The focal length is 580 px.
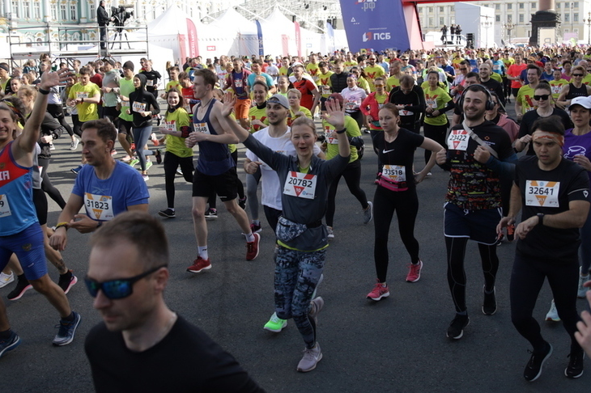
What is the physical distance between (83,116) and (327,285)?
734 centimetres

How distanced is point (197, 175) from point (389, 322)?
260cm

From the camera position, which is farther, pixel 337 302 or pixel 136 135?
pixel 136 135

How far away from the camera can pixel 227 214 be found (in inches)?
330

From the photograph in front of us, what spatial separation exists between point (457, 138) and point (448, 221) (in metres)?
0.68

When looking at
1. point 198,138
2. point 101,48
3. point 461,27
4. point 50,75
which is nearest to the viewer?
point 50,75

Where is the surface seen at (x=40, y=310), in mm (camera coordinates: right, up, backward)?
(-2254, -996, -5340)

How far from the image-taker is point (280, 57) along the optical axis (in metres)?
29.2

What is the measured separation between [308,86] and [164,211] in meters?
3.64

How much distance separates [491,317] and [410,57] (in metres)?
16.3

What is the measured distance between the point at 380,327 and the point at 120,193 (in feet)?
7.53

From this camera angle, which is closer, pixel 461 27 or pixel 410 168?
pixel 410 168

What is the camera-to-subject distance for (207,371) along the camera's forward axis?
166 centimetres

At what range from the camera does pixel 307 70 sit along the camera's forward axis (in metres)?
16.3

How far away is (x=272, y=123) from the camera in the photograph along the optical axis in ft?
17.6

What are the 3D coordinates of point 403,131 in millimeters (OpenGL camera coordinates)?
(963, 581, -5098)

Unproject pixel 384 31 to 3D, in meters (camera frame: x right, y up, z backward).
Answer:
(3.29, 6.12, -21.00)

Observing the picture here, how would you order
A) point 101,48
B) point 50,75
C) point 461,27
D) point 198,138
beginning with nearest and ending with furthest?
point 50,75, point 198,138, point 101,48, point 461,27

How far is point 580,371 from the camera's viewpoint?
13.0ft

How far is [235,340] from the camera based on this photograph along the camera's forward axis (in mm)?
4632

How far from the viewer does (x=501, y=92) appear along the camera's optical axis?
14.4 metres

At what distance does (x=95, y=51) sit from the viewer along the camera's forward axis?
23.7m

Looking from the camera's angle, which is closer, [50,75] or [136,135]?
[50,75]
